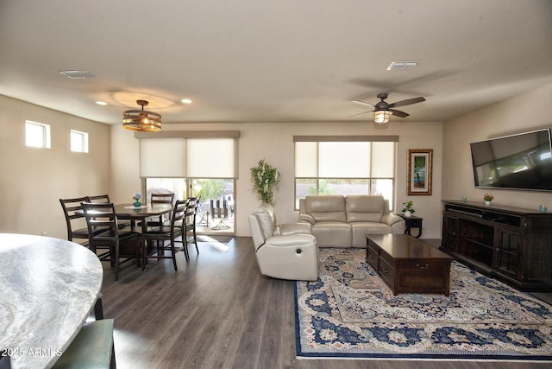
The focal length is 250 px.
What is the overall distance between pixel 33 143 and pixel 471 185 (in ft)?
26.2

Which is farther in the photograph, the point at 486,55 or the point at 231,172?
the point at 231,172

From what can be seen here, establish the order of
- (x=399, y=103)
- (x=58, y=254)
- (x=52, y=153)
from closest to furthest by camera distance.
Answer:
1. (x=58, y=254)
2. (x=399, y=103)
3. (x=52, y=153)

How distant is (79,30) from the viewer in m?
2.18

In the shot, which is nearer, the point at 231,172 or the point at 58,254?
the point at 58,254

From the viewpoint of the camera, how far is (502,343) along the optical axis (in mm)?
2080

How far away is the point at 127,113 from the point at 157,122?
1.34 ft

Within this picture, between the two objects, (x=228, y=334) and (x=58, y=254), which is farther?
(x=228, y=334)

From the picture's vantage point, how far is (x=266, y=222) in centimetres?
337

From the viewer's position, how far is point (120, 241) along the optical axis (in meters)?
3.47

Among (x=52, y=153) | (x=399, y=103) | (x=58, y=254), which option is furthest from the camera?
(x=52, y=153)

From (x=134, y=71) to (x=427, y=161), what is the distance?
18.9ft

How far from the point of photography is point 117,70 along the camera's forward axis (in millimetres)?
2969

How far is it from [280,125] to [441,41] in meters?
3.73

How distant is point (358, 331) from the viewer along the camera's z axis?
2234 mm

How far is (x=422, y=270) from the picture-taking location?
113 inches

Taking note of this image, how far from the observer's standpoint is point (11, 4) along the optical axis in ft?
6.07

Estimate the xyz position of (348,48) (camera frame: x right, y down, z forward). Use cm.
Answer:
(72, -134, 247)

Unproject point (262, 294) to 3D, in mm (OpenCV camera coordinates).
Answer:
(-158, 1295, 2965)

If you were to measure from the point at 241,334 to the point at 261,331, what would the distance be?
18 centimetres

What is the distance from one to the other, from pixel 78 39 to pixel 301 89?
255 centimetres

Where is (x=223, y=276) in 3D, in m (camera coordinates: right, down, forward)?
(-0.72, 1.28, 3.48)

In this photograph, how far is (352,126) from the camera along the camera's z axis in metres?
5.66
